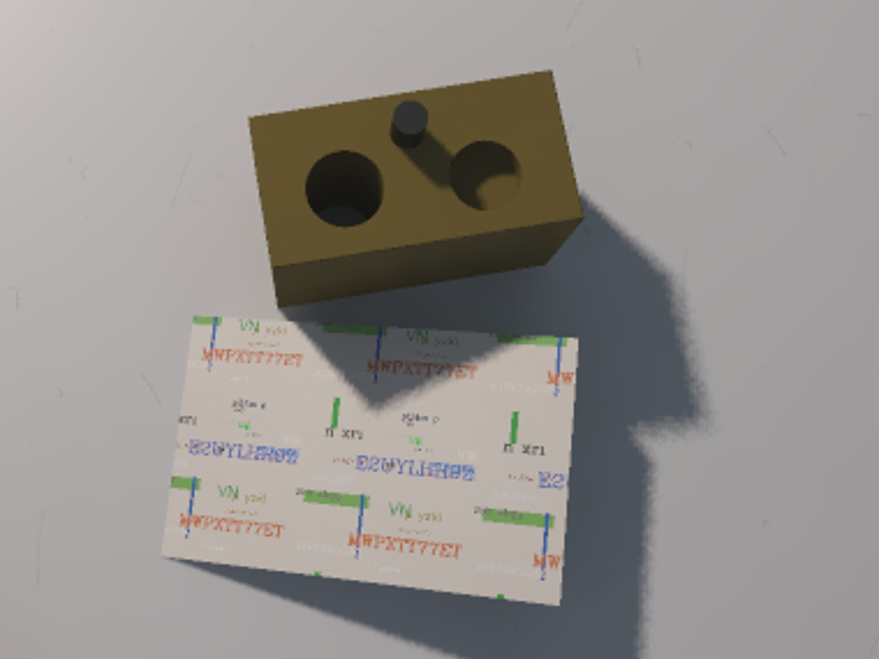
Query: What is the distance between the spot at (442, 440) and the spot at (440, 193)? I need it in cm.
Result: 8.5 cm.
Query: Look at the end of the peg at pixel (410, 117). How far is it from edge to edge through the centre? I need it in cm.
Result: 1.1 cm.
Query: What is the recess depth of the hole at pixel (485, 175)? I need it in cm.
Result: 1.1 cm.
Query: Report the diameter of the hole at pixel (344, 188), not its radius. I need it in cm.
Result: 2.5 cm.
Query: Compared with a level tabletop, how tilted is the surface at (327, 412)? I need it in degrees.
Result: 19°.
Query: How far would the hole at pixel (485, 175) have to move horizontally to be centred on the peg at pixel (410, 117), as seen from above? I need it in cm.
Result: 2.8 cm.
